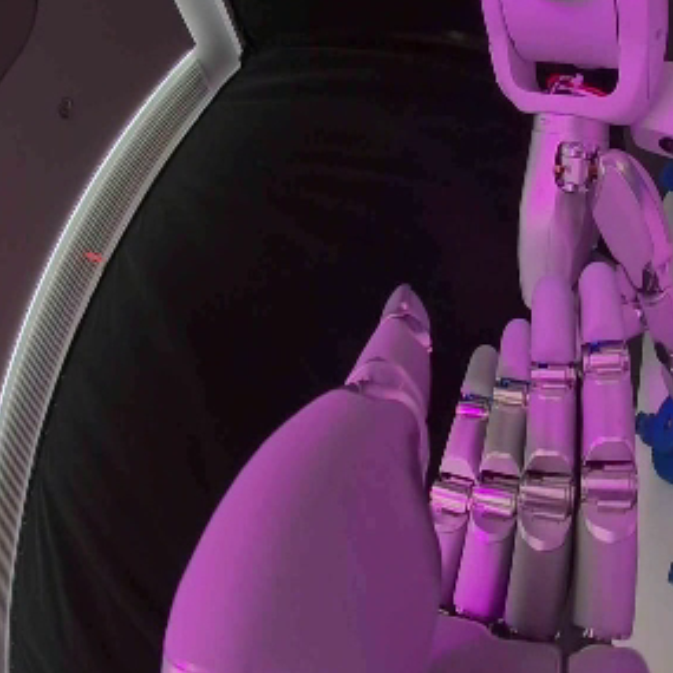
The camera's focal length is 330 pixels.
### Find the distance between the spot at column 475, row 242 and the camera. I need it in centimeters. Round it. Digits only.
65

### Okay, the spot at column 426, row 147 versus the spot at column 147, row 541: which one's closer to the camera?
spot at column 147, row 541

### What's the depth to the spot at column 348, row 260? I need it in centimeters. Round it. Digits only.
72

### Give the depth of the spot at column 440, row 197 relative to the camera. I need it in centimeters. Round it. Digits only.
72

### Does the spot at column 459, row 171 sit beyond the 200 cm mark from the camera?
no

